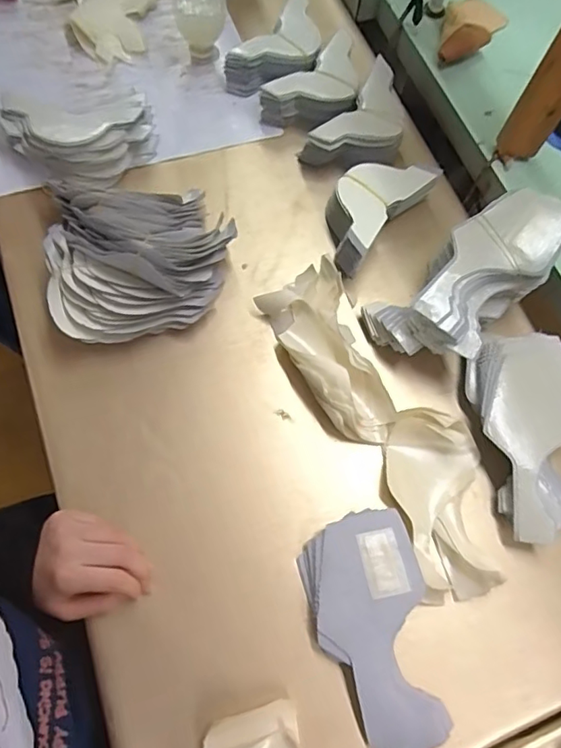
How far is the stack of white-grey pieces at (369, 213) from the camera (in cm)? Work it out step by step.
Endpoints: (440, 170), (343, 277)
True size ~ 16.1 cm
Size in pixels = sqrt((440 - 343)**2 + (277 - 170)**2) = 144 px
Focal length ~ 540 px
Depth = focal length * true size / size in pixels = 540 * 16.1 / 144 = 60.4 cm
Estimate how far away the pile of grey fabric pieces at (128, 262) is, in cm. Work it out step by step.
Endpoints: (45, 237), (236, 237)
True size ~ 19.7 cm
Size in pixels = 236 - 45 = 191 px
Depth = focal length * true size / size in pixels = 540 * 19.7 / 191 = 55.7 cm
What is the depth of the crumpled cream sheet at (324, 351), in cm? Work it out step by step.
Endpoints: (293, 281), (387, 440)
True size ~ 18.5 cm
Size in pixels = sqrt((387 - 293)**2 + (440 - 281)**2) = 185 px
Depth = focal length * true size / size in pixels = 540 * 18.5 / 185 = 54.0 cm
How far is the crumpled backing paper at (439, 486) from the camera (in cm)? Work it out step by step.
Endpoints: (419, 407), (460, 601)
True size ~ 18.4 cm
Size in pixels = sqrt((460 - 419)**2 + (601 - 407)**2) = 198 px
Depth = focal length * true size / size in pixels = 540 * 18.4 / 198 = 50.2 cm
